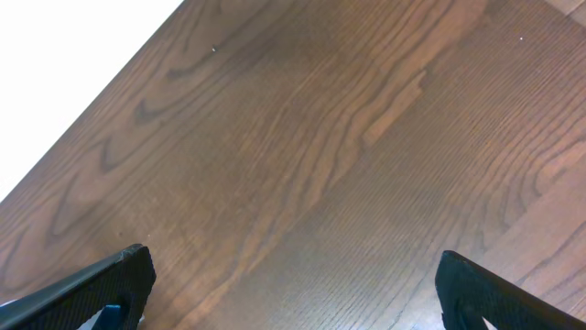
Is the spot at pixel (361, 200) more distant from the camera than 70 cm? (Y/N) N
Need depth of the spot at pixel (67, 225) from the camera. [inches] The camera is 17.6 in from the spot at pixel (67, 225).
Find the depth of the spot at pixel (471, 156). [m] It's roughly 0.355 m from the lens.
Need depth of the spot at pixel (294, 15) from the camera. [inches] It's roughly 16.5 in from the lens.
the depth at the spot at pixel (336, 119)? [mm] It's roughly 390 mm from the lens.
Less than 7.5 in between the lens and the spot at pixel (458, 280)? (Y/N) Y
